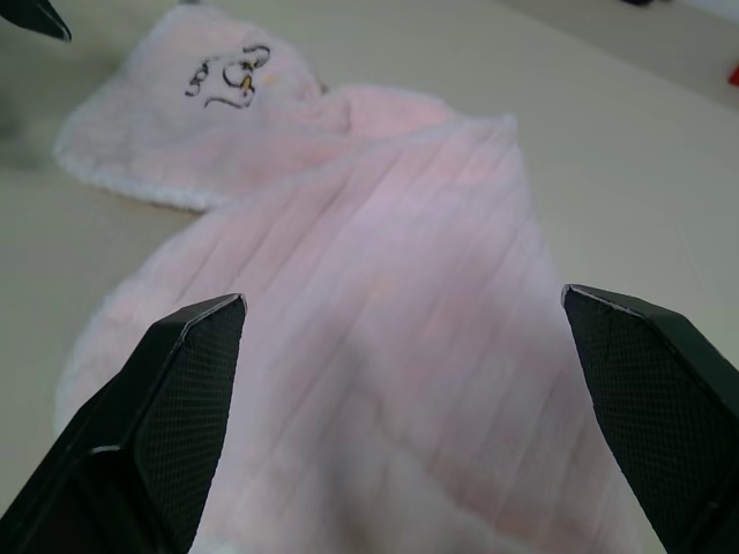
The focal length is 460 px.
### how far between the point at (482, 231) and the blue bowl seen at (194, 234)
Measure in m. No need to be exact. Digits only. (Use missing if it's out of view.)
missing

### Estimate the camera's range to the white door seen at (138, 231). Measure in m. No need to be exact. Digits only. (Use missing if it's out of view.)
missing

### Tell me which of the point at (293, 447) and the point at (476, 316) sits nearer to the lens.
point at (293, 447)

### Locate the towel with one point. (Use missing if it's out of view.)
(381, 324)

